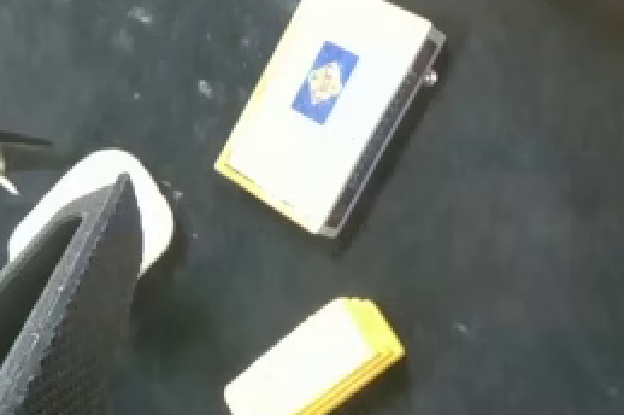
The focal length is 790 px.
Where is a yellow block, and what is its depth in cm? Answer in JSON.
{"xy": [314, 370], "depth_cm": 30.2}
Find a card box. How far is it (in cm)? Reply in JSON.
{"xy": [328, 100], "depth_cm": 33.1}
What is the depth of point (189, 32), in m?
0.388
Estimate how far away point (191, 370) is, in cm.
36.3
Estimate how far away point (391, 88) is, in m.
0.319
